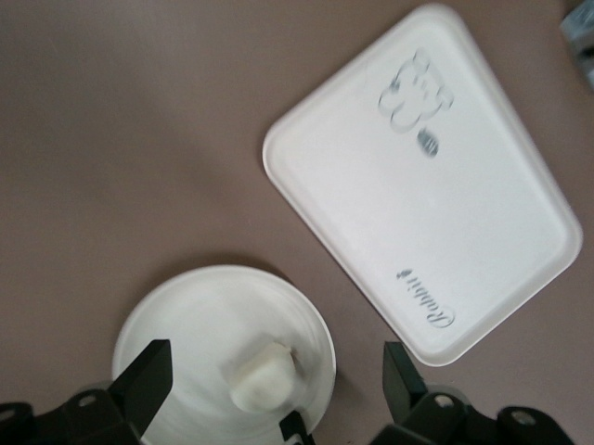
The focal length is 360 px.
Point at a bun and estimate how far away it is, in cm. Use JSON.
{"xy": [264, 375], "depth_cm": 34.8}
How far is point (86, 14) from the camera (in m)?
0.28
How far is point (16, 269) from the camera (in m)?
0.31
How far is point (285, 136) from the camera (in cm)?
31.6
